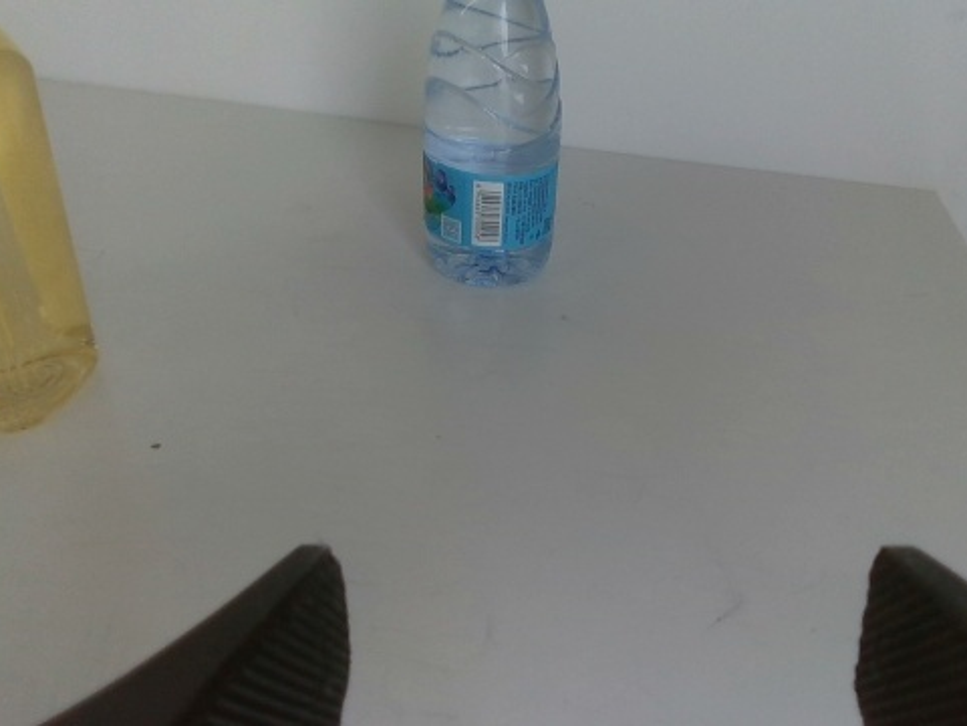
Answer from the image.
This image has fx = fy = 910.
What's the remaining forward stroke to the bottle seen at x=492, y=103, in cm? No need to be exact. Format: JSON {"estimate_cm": 31}
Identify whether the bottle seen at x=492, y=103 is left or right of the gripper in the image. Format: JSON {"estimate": "left"}
